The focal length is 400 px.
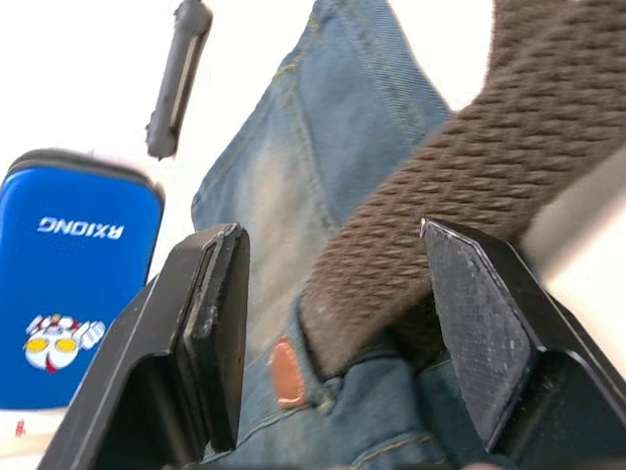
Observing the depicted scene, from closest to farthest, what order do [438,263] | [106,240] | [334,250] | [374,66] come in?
[438,263] < [334,250] < [374,66] < [106,240]

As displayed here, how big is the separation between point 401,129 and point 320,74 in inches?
3.82

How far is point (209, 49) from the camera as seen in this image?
1.780ft

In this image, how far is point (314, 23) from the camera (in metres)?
0.277

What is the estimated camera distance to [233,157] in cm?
37.7

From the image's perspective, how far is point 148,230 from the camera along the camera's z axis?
0.609 metres

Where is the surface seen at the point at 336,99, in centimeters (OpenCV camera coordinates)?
(1.4, -8.2, 23.8)

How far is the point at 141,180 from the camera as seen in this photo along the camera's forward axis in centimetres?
60.4

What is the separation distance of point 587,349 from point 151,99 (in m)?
0.712

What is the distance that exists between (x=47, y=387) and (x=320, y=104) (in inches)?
25.59

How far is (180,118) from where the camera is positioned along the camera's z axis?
602 millimetres

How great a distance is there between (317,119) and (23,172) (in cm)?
45.4

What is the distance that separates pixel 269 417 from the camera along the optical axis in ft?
0.729

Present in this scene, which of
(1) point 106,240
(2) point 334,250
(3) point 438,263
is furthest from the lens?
(1) point 106,240

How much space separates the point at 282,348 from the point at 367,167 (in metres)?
0.104

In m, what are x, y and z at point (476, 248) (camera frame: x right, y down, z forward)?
(0.031, 0.002, 0.075)

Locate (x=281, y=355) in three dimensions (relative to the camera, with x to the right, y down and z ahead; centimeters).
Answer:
(-1.7, 6.3, 20.8)

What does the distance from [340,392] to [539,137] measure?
116 mm

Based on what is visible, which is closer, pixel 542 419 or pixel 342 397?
pixel 542 419

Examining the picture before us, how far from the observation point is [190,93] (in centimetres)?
59.4

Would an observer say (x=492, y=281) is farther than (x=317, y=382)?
No

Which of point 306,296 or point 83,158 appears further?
point 83,158

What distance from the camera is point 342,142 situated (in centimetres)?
22.7
